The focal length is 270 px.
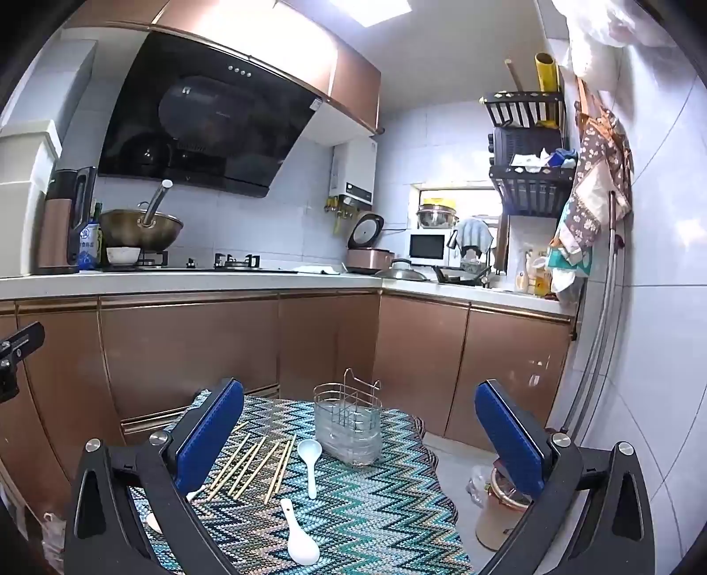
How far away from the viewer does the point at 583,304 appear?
0.672 m

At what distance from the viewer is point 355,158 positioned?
1.638m

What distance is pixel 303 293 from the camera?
937mm

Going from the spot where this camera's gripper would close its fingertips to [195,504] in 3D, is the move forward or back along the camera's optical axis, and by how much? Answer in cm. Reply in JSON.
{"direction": "forward", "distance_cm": 15.7}

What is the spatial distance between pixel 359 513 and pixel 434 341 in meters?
0.906

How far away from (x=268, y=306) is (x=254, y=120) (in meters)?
0.782

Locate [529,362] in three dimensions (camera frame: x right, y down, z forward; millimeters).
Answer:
(675, 241, 919)

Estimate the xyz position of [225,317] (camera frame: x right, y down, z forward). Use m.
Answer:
(-0.380, 0.045, 0.707)

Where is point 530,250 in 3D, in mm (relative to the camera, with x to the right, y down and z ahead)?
(968, -290, 1317)

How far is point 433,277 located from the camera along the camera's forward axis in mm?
1688

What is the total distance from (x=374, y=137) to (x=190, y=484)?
2323mm

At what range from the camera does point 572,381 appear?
2.177 feet

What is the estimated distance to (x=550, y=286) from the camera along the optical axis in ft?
3.952

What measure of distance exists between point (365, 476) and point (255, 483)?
20.4 centimetres

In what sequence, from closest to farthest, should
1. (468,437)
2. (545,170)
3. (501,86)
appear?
(545,170)
(468,437)
(501,86)

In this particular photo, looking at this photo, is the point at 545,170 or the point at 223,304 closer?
the point at 223,304

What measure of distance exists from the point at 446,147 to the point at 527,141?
0.802 metres

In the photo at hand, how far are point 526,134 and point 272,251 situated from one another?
144.9 centimetres

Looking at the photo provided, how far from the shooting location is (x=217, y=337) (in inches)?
27.24

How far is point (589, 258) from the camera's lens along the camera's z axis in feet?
1.960

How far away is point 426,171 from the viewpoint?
1718mm

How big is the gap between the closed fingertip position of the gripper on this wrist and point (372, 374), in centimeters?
129.6

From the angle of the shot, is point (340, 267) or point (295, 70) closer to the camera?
point (295, 70)

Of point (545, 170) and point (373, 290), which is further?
point (373, 290)

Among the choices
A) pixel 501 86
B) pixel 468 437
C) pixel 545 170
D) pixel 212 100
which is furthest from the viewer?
pixel 501 86

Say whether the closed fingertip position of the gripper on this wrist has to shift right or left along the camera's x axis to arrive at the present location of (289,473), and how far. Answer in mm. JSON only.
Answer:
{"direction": "left", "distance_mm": 131}

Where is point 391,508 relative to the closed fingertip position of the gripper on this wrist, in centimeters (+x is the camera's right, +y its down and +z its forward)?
(5.1, 30.4, 22.3)
